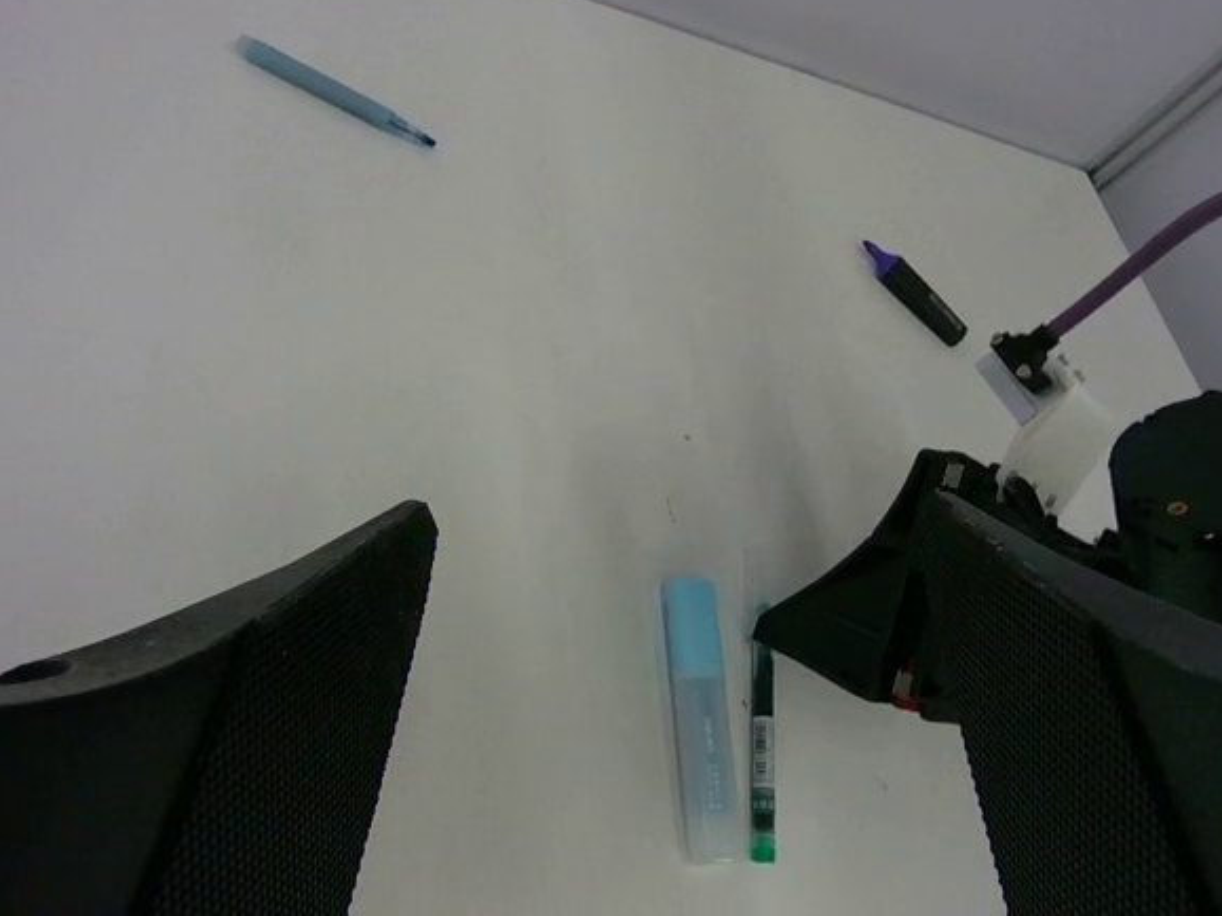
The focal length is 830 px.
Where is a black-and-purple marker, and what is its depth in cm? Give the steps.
Location: (895, 273)
Edge pixels: (862, 241), (961, 339)
Span in the image = √((961 − 862)² + (339 − 241)²) = 139 px
Real span ≈ 9.9 cm
Depth = focal length × real span / span in the image = 830 × 9.9 / 139 = 59.1 cm
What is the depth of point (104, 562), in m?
0.288
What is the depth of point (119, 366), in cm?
32.2
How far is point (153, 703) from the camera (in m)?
0.072
